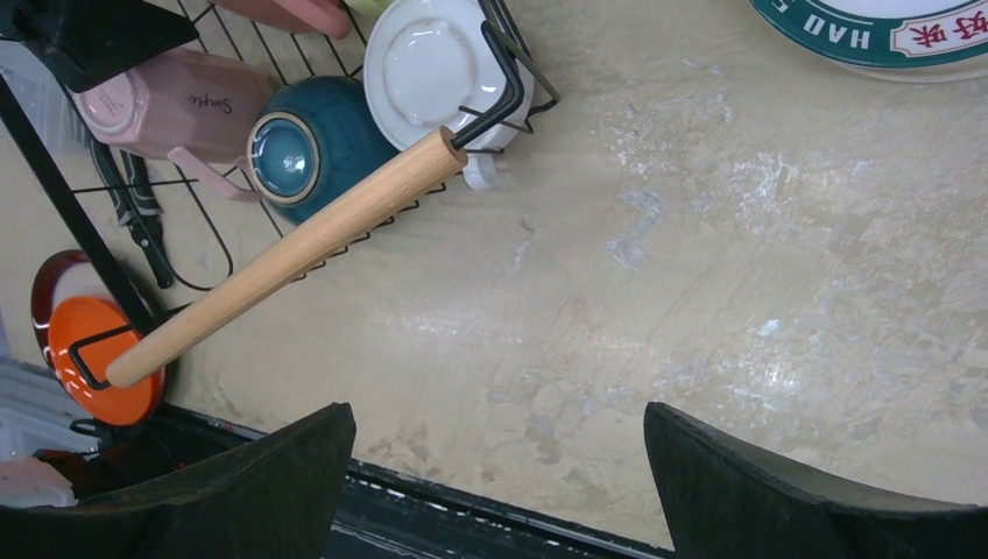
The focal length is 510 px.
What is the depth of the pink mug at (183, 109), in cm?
34.1
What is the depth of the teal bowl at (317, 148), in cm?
35.5
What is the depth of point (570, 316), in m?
0.40
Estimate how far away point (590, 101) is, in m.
0.36
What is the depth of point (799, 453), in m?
0.37
